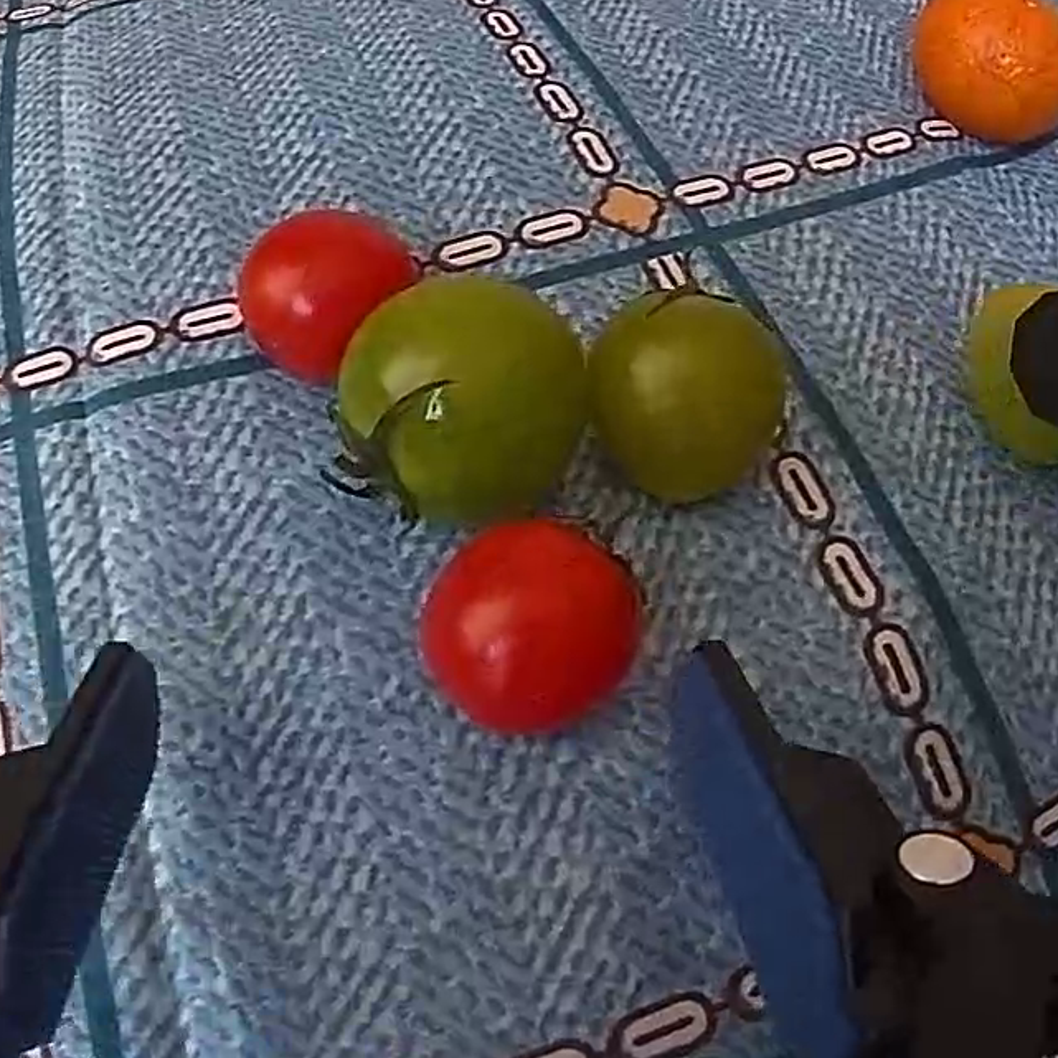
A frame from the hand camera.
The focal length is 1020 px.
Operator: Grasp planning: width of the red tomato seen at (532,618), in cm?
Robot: 2.6 cm
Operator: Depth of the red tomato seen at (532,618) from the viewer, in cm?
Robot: 11.6 cm
